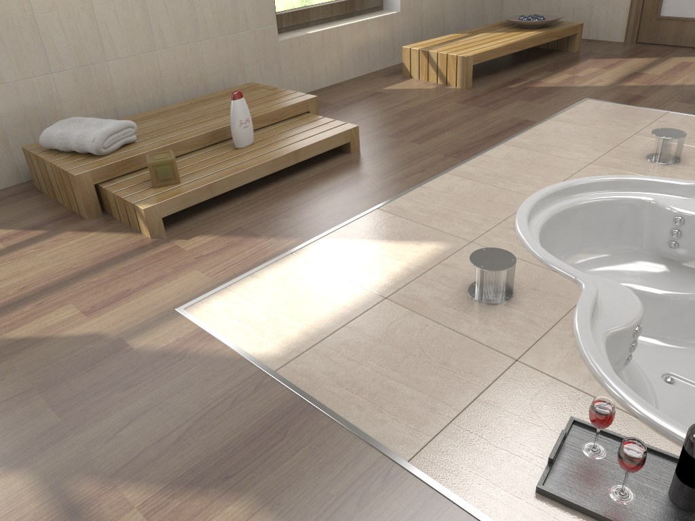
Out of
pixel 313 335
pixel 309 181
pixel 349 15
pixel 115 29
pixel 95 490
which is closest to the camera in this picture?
pixel 95 490

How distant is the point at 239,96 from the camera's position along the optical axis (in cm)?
291

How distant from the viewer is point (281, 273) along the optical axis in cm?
222

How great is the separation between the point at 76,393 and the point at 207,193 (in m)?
1.17

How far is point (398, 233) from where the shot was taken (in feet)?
7.98

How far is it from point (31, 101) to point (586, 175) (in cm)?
278

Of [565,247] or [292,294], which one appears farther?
[565,247]

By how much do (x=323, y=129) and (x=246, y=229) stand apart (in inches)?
35.6

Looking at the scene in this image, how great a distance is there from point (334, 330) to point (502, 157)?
1621mm

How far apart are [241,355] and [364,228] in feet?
2.89

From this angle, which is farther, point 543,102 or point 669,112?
point 543,102

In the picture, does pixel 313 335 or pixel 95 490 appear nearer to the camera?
pixel 95 490

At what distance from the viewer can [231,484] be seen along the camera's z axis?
1.41 meters

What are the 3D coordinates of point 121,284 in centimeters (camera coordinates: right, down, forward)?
(-84, 9, 223)

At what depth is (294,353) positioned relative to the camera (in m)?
1.82

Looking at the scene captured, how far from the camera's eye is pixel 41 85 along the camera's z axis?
3.10 meters

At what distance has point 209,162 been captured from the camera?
9.44ft

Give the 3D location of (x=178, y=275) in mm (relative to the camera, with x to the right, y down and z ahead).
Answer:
(-633, 55, 2258)

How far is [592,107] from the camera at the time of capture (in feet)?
12.1

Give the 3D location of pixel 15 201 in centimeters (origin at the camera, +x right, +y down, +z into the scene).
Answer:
(-163, -29, 297)

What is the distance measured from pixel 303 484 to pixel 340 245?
114 cm

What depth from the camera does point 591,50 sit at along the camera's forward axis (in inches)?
196

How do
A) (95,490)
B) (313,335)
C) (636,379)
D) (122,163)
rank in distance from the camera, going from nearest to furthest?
(95,490) → (313,335) → (636,379) → (122,163)
